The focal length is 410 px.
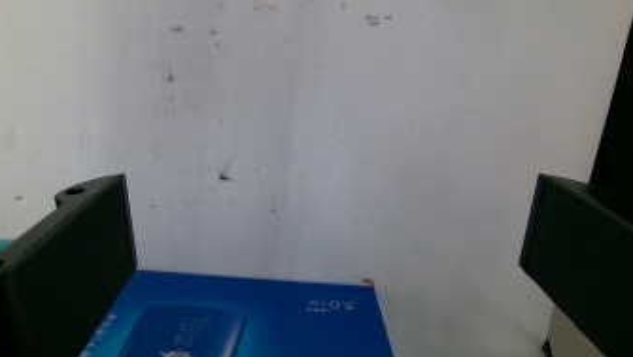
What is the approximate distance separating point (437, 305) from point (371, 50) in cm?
19.9

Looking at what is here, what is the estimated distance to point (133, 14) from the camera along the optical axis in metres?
0.257

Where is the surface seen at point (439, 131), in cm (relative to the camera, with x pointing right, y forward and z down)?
(8.3, 28.6, -3.2)

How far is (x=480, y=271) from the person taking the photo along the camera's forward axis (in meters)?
0.318

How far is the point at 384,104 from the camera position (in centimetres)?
27.9

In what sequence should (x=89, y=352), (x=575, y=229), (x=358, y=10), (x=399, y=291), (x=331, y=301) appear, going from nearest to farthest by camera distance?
(x=575, y=229) < (x=89, y=352) < (x=358, y=10) < (x=331, y=301) < (x=399, y=291)

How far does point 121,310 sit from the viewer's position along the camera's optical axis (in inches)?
10.03

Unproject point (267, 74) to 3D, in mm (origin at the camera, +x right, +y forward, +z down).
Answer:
(-33, 271, -69)

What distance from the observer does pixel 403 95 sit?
10.95 inches

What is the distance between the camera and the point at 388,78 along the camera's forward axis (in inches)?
10.81

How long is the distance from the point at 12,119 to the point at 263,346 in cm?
23.2

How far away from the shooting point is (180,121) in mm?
277

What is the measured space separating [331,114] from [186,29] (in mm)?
110

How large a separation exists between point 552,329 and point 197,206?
296 millimetres

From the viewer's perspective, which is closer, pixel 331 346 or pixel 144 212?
pixel 331 346

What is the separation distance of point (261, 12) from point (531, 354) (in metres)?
0.336

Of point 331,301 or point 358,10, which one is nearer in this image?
point 358,10

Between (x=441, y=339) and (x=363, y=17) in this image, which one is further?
(x=441, y=339)

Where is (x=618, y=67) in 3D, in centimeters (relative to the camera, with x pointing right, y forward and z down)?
(19.6, 27.8, -7.3)

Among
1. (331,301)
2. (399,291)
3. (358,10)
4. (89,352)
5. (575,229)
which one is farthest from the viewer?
(399,291)

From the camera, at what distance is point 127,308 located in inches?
10.11

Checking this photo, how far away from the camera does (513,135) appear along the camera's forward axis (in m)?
0.289

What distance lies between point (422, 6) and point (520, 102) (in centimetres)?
9.3
